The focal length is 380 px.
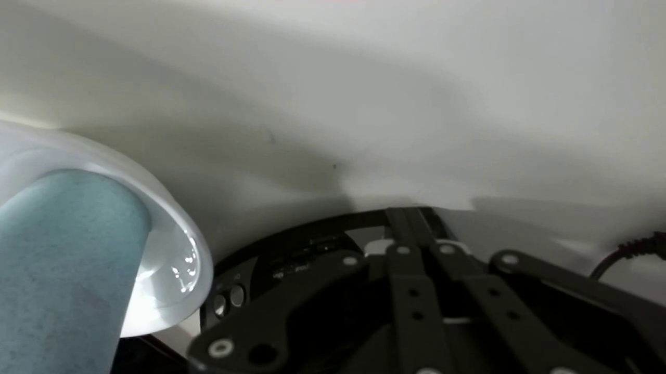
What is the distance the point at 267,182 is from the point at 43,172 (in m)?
0.099

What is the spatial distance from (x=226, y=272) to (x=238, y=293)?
16 millimetres

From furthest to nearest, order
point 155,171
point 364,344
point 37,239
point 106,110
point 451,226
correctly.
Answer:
point 451,226 > point 155,171 > point 106,110 > point 37,239 > point 364,344

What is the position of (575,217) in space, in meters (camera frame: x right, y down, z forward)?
(0.129, 0.016, 0.205)

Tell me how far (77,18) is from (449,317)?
0.524 ft

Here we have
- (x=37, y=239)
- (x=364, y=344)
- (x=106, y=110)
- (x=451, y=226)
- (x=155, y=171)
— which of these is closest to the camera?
(x=364, y=344)

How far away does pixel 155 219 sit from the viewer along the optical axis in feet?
0.628

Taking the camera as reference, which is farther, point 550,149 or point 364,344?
point 550,149

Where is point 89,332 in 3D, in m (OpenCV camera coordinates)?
(-0.085, 0.050, 0.132)

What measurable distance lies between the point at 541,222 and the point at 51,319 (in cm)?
22.1

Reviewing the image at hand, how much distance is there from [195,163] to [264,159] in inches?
1.28

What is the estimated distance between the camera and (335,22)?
13.7 centimetres

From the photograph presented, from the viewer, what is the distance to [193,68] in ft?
0.484

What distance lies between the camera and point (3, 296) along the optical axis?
0.384 feet

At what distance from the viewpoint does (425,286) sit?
10.0 centimetres

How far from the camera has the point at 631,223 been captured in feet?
0.683

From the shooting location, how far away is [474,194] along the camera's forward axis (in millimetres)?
193

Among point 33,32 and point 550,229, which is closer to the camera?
point 33,32

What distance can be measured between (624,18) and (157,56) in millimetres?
171

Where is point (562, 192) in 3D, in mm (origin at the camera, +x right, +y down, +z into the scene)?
(115, 2, 193)

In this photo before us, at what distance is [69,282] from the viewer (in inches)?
5.23

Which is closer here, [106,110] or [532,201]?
[106,110]

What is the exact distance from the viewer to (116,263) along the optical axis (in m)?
0.156
